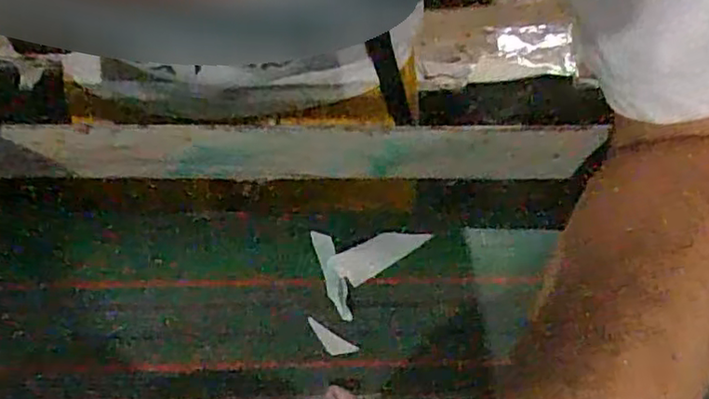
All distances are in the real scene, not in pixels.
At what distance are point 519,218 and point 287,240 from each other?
0.400 ft

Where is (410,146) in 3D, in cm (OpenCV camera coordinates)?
(3.4, -3.2, 38.5)

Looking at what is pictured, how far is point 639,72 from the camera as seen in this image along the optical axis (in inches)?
10.86

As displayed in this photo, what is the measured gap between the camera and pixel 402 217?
353 mm

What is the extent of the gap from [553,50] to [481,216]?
0.09 metres

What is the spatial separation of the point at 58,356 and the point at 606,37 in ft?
0.92

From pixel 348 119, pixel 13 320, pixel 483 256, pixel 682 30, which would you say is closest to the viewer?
pixel 682 30

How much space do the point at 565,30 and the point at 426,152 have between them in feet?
0.34

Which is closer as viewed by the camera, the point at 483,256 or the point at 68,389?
the point at 68,389

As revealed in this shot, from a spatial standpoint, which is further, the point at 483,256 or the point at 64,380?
the point at 483,256

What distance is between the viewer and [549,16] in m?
0.33

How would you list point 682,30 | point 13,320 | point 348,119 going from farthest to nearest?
point 348,119
point 13,320
point 682,30

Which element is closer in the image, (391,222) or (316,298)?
(316,298)

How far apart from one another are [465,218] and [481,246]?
20 millimetres

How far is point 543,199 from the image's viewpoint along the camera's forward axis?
33.3 centimetres

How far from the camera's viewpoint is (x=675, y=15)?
0.26 metres

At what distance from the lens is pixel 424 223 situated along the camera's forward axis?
0.35 m

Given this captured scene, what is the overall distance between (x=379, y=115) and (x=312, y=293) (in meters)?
0.12

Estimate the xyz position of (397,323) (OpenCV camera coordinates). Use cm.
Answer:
(2.0, 5.8, 30.1)

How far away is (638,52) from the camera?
0.27 metres

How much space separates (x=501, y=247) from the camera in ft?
1.08

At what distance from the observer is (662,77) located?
0.887ft

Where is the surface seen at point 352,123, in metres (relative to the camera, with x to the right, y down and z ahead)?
(-0.001, -0.045, 0.383)
